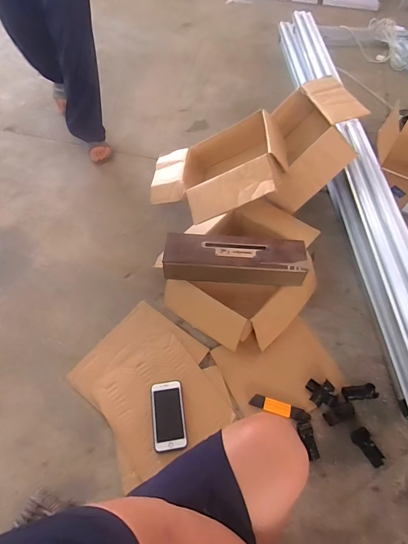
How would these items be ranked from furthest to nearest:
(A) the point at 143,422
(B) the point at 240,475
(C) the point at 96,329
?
(C) the point at 96,329 → (A) the point at 143,422 → (B) the point at 240,475

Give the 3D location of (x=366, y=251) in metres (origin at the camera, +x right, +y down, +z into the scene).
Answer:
(0.492, -0.063, 0.961)

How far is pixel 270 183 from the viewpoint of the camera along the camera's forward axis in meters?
0.970

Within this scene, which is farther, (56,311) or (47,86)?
(47,86)

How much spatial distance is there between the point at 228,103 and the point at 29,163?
1.111 meters

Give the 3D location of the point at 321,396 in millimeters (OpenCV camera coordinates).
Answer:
(306, 325, 830)

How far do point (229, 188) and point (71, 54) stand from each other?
30.48 inches

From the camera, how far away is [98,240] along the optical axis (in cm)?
111.1

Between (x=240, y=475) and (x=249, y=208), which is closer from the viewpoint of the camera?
(x=240, y=475)

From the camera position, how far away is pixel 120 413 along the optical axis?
800mm

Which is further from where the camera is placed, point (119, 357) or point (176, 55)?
point (176, 55)

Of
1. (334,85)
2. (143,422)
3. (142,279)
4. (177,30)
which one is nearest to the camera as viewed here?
(143,422)

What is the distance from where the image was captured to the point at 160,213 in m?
1.203

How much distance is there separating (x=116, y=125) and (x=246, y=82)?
34.60 inches

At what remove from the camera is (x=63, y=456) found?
74.8 centimetres

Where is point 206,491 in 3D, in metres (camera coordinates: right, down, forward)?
(0.003, 0.267, 0.390)

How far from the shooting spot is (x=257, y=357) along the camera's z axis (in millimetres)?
871

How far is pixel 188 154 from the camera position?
1252 millimetres

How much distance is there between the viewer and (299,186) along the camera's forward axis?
1.084 metres

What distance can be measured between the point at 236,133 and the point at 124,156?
1.688ft

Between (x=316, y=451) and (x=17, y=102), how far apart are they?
191.1 cm

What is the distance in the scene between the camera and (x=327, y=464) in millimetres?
769

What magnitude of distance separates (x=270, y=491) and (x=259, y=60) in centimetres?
228.8
